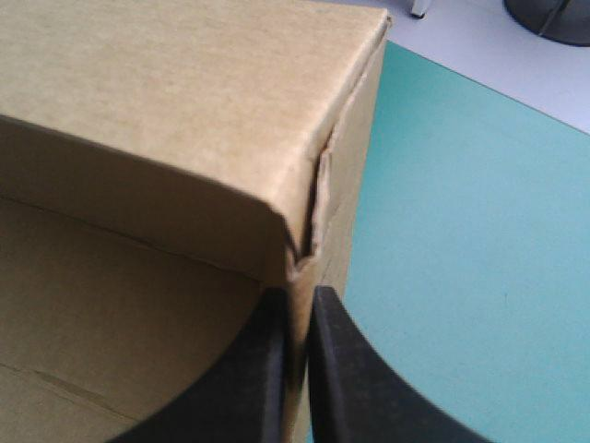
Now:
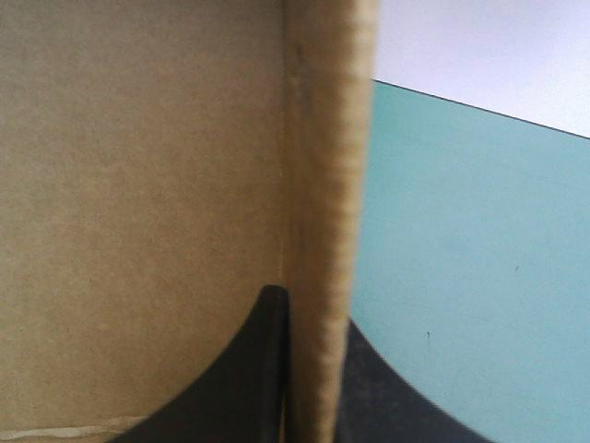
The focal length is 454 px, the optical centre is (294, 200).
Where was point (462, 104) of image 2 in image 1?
[556, 120]
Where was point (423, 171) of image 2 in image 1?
[516, 163]
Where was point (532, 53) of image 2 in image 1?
out of view
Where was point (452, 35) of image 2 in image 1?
[549, 64]
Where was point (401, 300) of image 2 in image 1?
[486, 268]
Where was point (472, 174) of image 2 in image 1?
[563, 178]
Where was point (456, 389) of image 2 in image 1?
[538, 363]
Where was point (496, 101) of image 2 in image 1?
[588, 125]
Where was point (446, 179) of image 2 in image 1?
[538, 176]
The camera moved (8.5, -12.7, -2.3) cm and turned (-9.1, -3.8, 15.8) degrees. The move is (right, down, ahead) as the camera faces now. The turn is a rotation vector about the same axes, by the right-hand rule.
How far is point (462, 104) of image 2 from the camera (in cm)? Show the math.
Same point in image 1: (556, 120)
Lens distortion: small
Corrected for the turn = (556, 120) rotated by (9.1, 3.8, -15.8) degrees = (568, -43)
Shift in y = -43 - 104 = -147 px
Pixels from centre = -43 - 200 = -243 px
Depth = (focal length · move down - pixels from centre · move ahead) / shift = (454 · (-12.7) - (-243) · (-2.3)) / (-147) = (-5765.8 - 558.9) / (-147) = -6324.7 / (-147) = 43.0 cm
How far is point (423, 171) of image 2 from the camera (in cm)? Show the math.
Same point in image 1: (516, 163)
Lens distortion: small
Corrected for the turn = (516, 163) rotated by (9.1, 3.8, -15.8) degrees = (533, 18)
Shift in y = 18 - 171 = -153 px
Pixels from centre = 18 - 200 = -182 px
Depth = (focal length · move down - pixels from centre · move ahead) / shift = (454 · (-12.7) - (-182) · (-2.3)) / (-153) = (-5765.8 - 418.6) / (-153) = -6184.4 / (-153) = 40.4 cm
